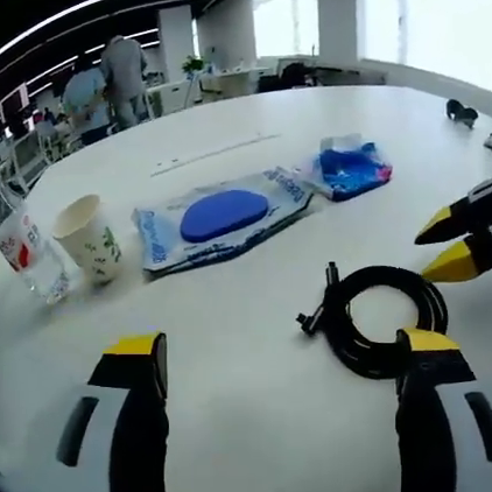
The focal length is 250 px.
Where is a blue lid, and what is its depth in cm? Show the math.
Pixel: (223, 213)
Endpoints: (179, 228), (266, 197)
Size in the image = sqrt((266 - 179)^2 + (228 - 197)^2) = 92 px
Actual size: about 11.2 cm
Distance = focal length * actual size / size in the image = 250 * 11.2 / 92 = 30.4 cm
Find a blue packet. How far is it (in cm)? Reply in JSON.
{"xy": [349, 167], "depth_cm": 35.5}
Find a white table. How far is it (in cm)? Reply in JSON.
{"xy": [226, 316], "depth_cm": 19.8}
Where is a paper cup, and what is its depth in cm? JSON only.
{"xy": [90, 238], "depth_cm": 19.1}
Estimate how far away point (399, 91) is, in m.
1.18
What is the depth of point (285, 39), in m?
2.95
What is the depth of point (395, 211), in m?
0.29
